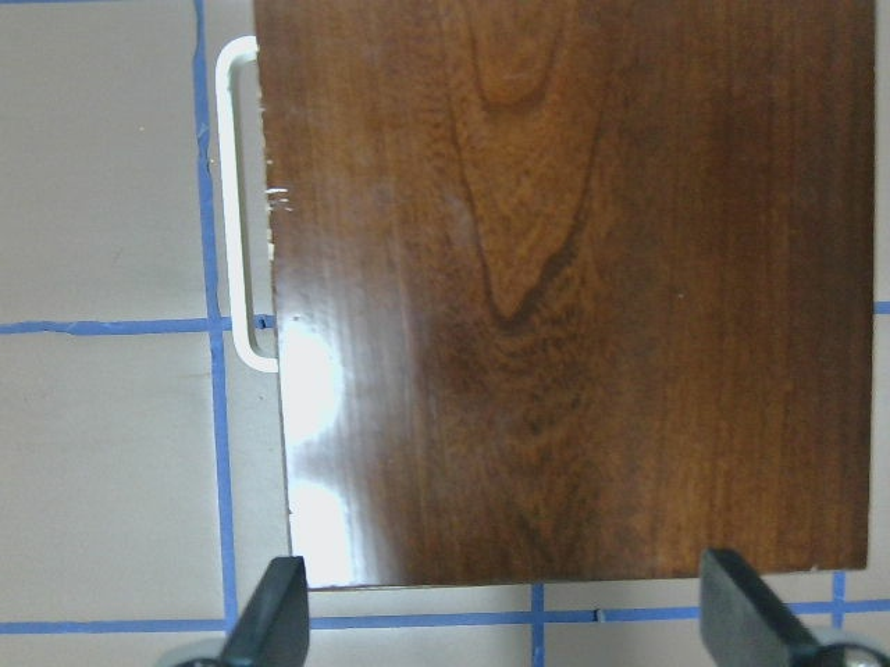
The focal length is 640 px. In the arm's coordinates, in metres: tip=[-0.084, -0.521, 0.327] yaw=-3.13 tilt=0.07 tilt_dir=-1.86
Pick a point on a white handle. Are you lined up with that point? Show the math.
White handle: at (239, 52)
Going straight down, the gripper lands at: (473, 453)
Error right in the image ≈ -0.109 m
Error up in the image ≈ 0.191 m
Image right, in the arm's axes = (cos(yaw), sin(yaw)) = (cos(-3.13), sin(-3.13)) = (-1.000, -0.012)
Image up, in the arm's axes = (-sin(yaw), cos(yaw)) = (0.012, -1.000)
Move = error right × image right + error up × image up = -0.109 × (-1.000, -0.012) + 0.191 × (0.012, -1.000) = (0.111, -0.190) m
Target = tip + move = (-0.084, -0.521) + (0.111, -0.190) = (0.027, -0.711) m
Length of the move = √(0.111² + (-0.190)²) = 0.220 m
Lined up (within 0.02 m)? 0.220 ≥ 0.02, so no
